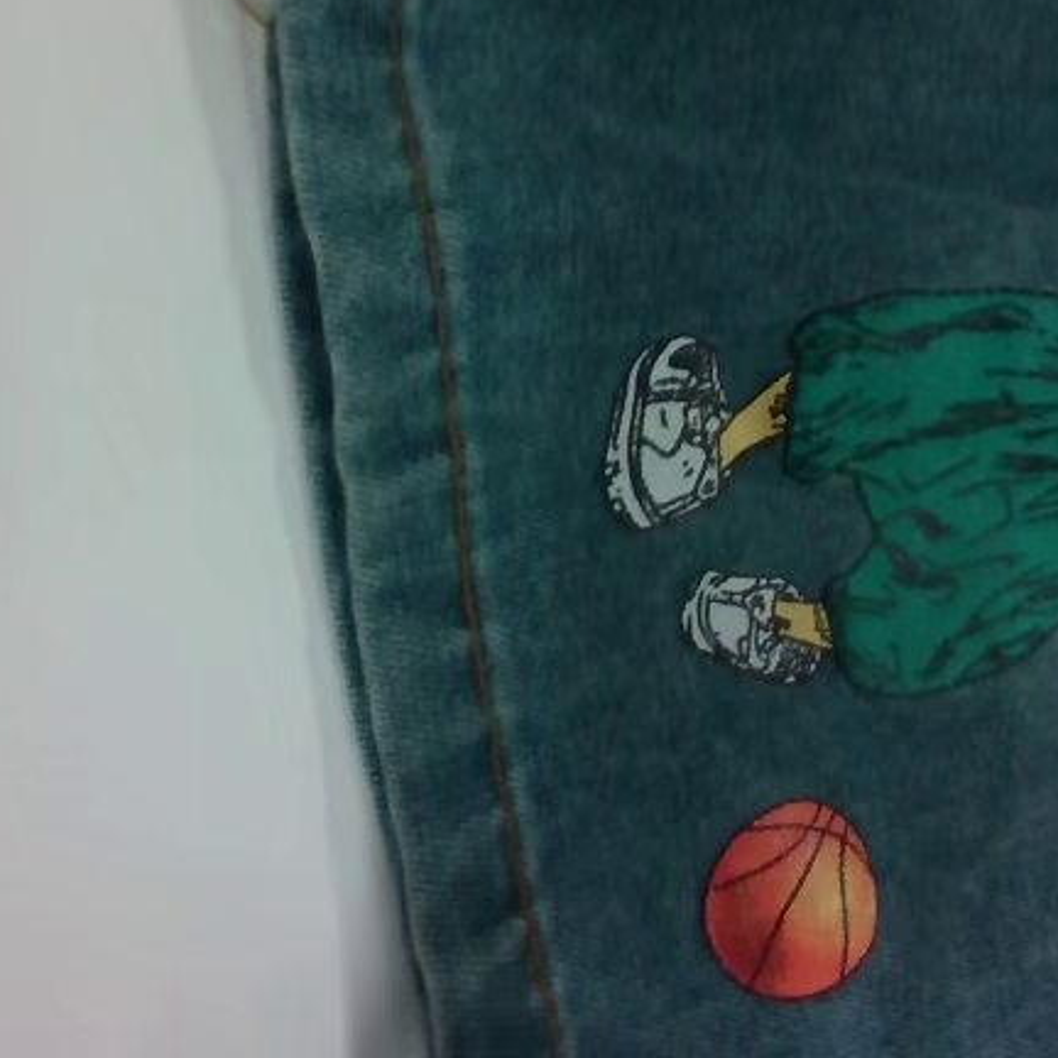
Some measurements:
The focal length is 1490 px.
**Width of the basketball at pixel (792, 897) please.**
2.7 cm

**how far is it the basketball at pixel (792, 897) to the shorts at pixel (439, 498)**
7.6 cm

